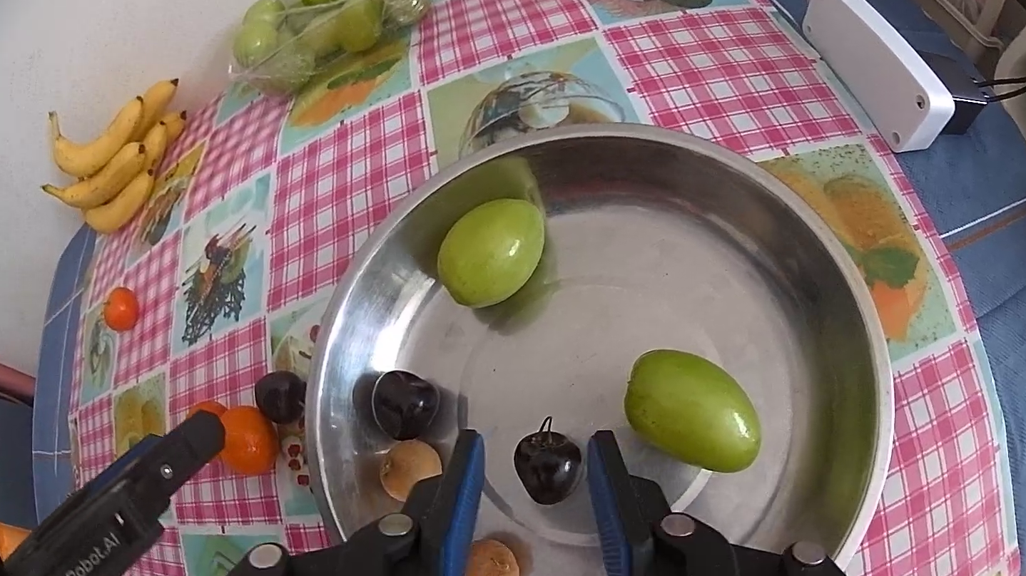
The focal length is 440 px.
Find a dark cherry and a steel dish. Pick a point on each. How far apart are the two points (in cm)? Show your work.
Dark cherry: pixel (548, 468), depth ≈ 15.0 cm
Steel dish: pixel (794, 209), depth ≈ 14.5 cm
Gap across the image ≈ 13.6 cm
Depth gap = 15.0 − 14.5 = 0.5 cm
Total distance = √(gap across the image² + depth gap²) = √(13.6² + 0.5²) = 13.6 cm
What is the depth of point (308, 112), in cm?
27.8
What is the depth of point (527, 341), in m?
0.190
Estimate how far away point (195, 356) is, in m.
0.243
